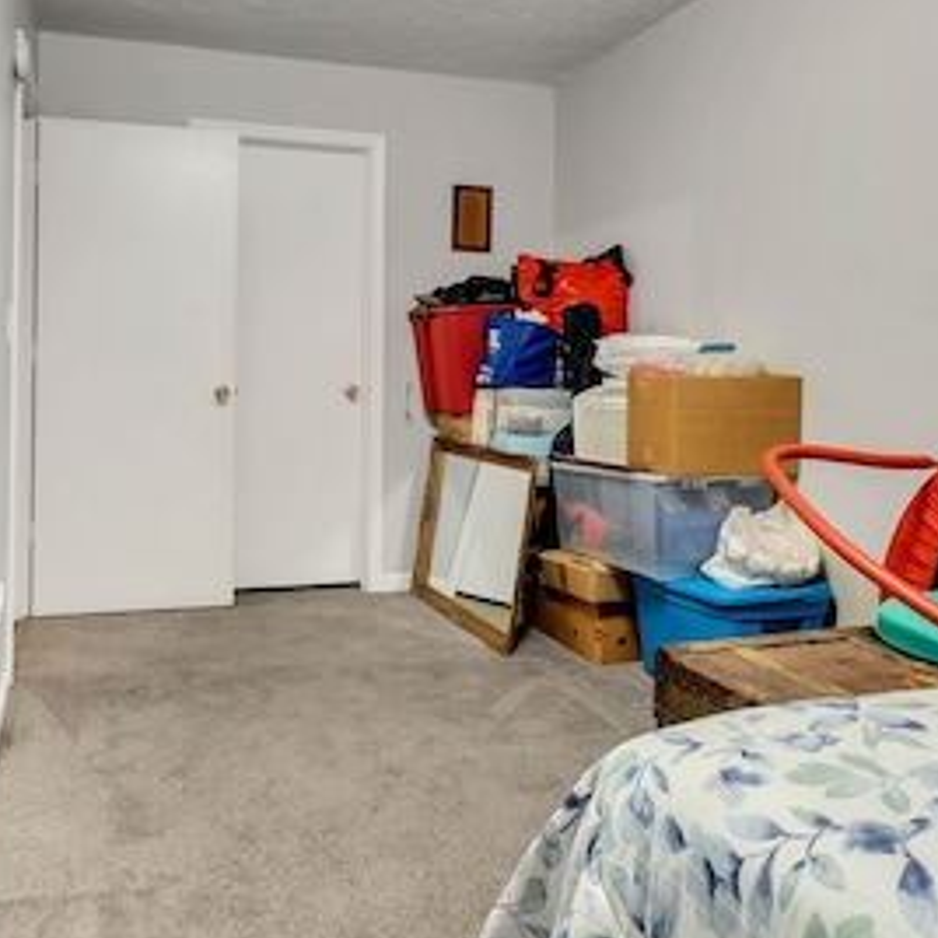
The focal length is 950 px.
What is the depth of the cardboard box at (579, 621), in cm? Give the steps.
Edge pixels: (533, 619), (636, 639)
Actual span ≈ 35.8 cm
Span in pixels = √((636 − 533)² + (639 − 619)²) = 105 px
Distance from the camera = focal length × actual span / span in pixels = 950 × 35.8 / 105 = 323.9 cm
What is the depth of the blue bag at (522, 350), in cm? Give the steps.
Edge pixels: (482, 350), (559, 350)
Actual span ≈ 30.3 cm
Span in pixels = 559 − 482 = 77 px
Distance from the camera = focal length × actual span / span in pixels = 950 × 30.3 / 77 = 373.8 cm
